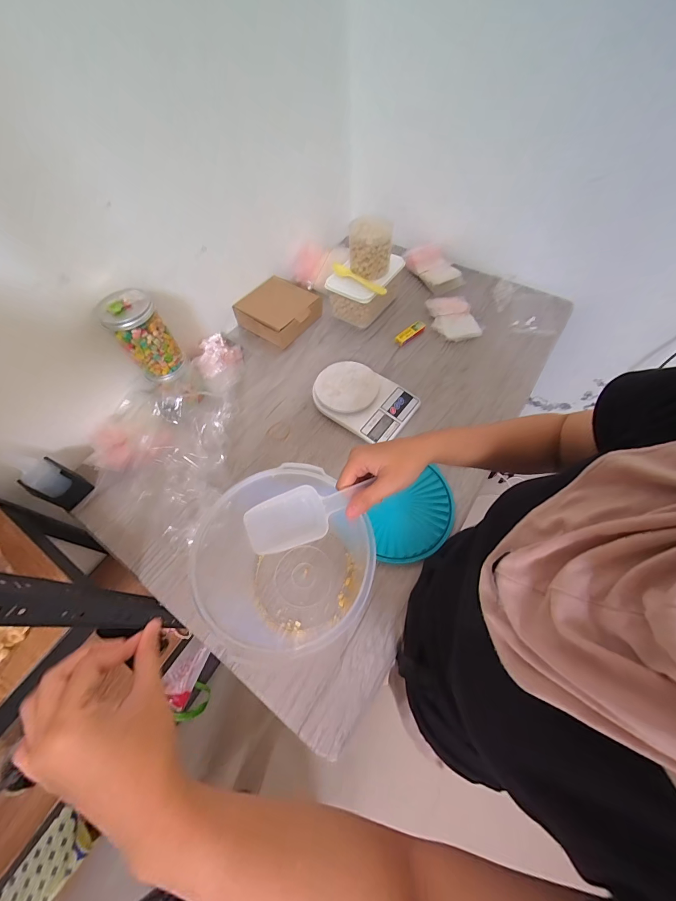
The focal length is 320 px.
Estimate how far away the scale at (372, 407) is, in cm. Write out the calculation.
Endpoints: (318, 374), (403, 429)
Physical size ~ 21.2 cm
Apparent size = sqrt((403 - 318)**2 + (429 - 374)**2) = 101 px
Distance from the camera = focal length * physical size / apparent size = 320 * 21.2 / 101 = 67.2 cm
